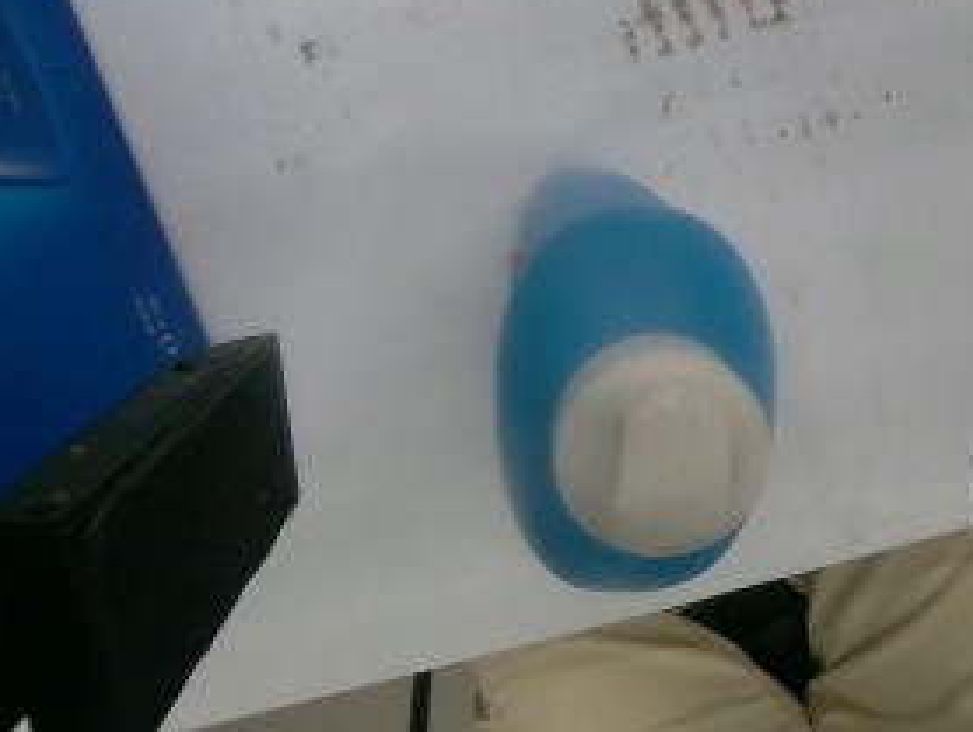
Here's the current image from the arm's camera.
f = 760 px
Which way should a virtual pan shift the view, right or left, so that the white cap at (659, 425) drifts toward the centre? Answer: right
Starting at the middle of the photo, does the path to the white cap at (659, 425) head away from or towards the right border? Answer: towards
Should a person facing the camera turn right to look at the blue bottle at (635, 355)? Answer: no
